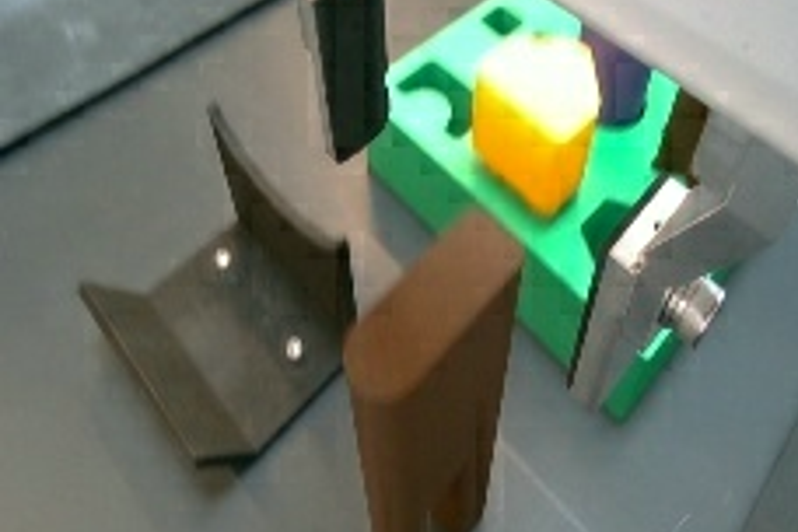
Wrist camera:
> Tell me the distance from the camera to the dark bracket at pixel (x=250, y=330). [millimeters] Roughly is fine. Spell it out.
three hundred thirty-one millimetres
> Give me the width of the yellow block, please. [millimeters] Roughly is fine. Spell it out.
sixty-eight millimetres
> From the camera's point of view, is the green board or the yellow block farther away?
the green board
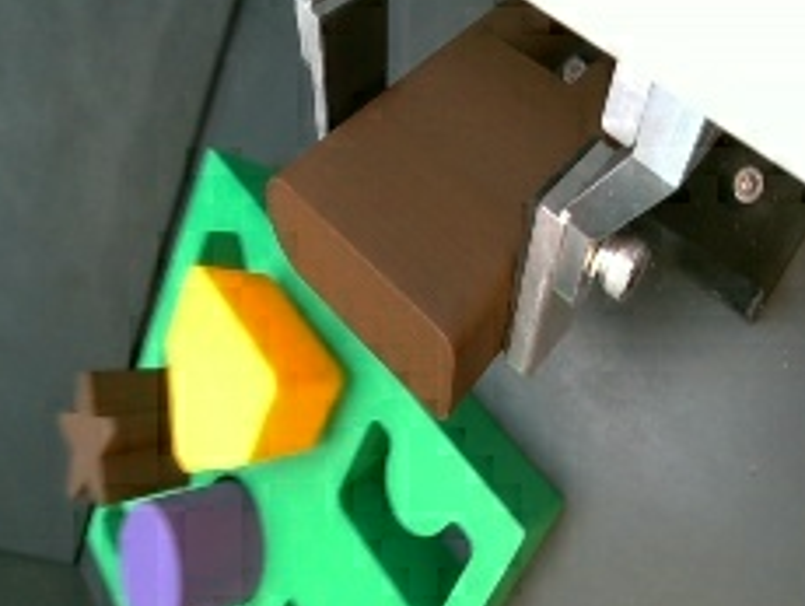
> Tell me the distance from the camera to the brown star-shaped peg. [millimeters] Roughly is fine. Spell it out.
two hundred seventy-three millimetres
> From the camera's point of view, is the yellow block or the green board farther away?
the green board
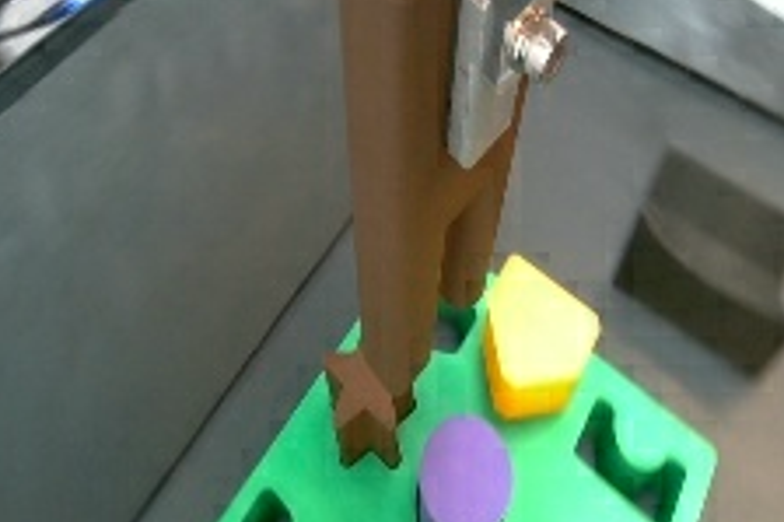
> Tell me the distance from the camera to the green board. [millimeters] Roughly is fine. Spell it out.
three hundred thirty-four millimetres
